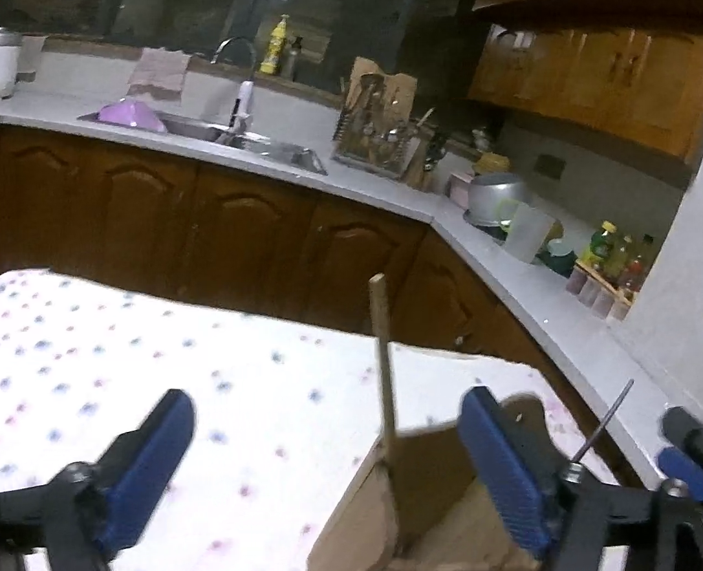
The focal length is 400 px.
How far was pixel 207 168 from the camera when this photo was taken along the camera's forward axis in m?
1.03

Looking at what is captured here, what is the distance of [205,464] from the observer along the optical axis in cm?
28.3

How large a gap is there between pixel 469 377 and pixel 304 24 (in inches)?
63.41

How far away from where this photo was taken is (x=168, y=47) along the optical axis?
1.38 m

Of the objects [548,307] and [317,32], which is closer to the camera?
[548,307]

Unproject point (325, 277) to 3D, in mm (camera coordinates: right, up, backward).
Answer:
(-82, 25, -1263)

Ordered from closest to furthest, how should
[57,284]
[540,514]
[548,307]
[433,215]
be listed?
[540,514] < [57,284] < [548,307] < [433,215]

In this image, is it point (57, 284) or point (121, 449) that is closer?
point (121, 449)

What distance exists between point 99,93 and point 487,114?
1.79 metres

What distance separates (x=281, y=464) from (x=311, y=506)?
0.05 m

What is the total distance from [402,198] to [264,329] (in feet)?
3.11

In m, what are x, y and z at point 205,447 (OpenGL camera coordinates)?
(-0.120, -0.135, -0.297)

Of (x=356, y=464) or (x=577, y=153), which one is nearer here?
(x=356, y=464)

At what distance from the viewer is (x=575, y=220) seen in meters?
1.30

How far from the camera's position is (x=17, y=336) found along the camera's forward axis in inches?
11.45

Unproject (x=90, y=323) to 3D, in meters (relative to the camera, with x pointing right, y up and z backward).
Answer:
(-0.275, -0.040, -0.358)

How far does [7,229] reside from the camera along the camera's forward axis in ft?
3.10

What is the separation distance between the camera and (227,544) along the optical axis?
9.02 inches

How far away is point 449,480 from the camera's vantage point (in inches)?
8.29

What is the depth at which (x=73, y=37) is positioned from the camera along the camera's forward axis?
1130mm

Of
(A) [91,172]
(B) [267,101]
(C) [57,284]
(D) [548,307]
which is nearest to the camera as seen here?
(C) [57,284]

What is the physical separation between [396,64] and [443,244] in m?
1.00

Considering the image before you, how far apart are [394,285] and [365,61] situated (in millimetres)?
870
